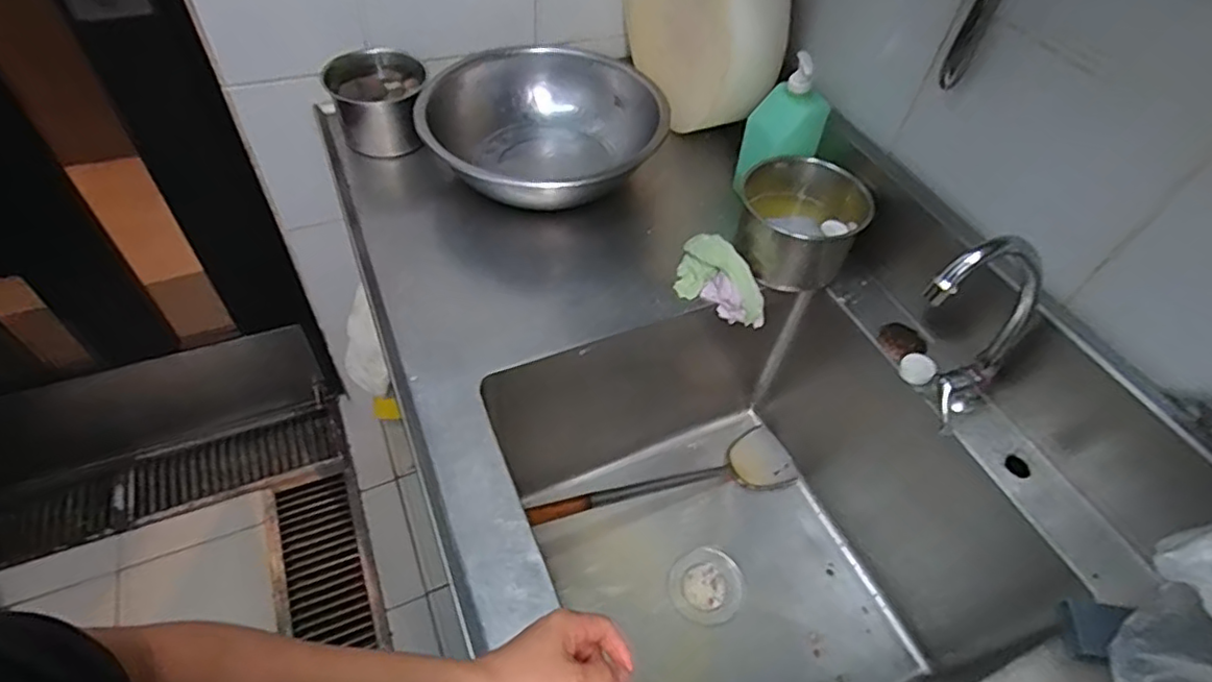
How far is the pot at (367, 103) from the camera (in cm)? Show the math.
Edge pixels: (373, 48), (373, 158)
Real size ≈ 17.9 cm
Size in pixels = 158 - 48 = 110 px
Focal length ≈ 630 px
Distance = focal length × real size / size in pixels = 630 × 17.9 / 110 = 102.5 cm
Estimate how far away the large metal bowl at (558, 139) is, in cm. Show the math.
Edge pixels: (413, 124), (669, 124)
Real size ≈ 40.1 cm
Size in pixels = 669 - 413 = 256 px
Distance = focal length × real size / size in pixels = 630 × 40.1 / 256 = 98.7 cm
